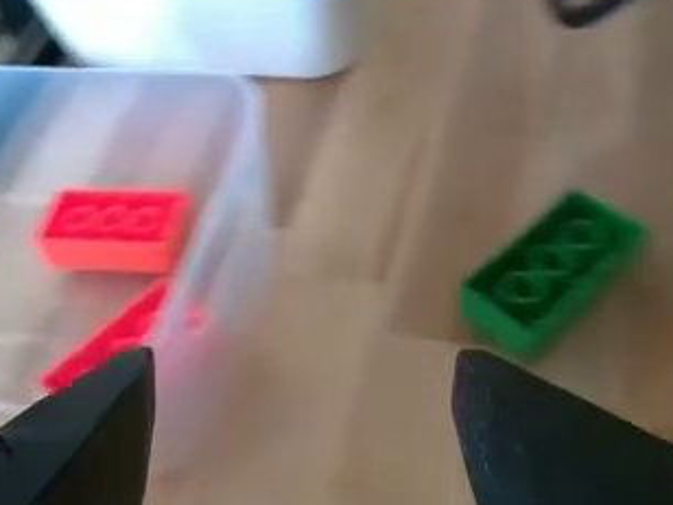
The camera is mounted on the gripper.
Which direction, right or left in the image, do you nudge the red block seen at <112, 230> to move it nearer the green block seen at <532, 289>?
=> Right.
Suppose someone pokes the green block seen at <532, 289> so it slides right in the picture; does it go toward the centre or away from the centre of the frame?
=> Away from the centre.
